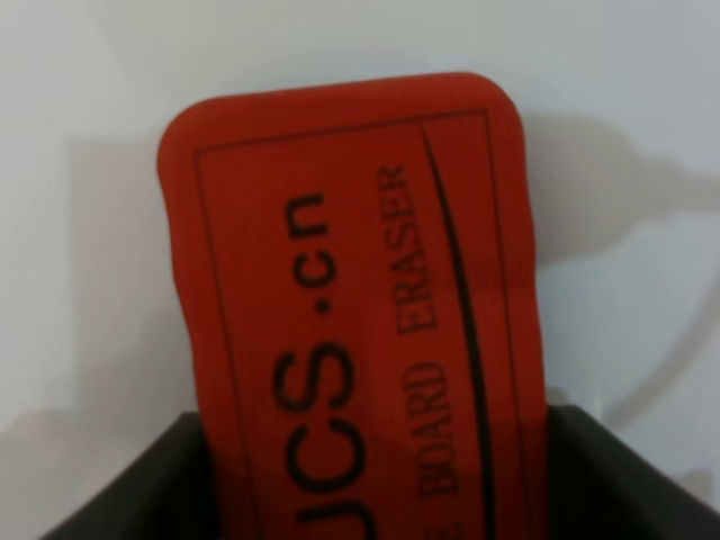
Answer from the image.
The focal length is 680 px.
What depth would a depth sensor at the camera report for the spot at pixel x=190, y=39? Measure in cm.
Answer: 12.2 centimeters.
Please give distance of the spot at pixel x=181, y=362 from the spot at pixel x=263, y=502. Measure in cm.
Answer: 3.7 centimeters.
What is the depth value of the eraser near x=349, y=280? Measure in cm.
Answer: 10.5 centimeters.
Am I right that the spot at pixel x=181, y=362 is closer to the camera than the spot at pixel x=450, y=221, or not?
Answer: No.
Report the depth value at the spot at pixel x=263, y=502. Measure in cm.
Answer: 10.6 centimeters.
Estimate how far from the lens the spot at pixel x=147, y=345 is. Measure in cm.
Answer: 13.1 centimeters.
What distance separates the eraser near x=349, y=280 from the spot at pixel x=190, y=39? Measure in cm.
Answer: 5.3 centimeters.
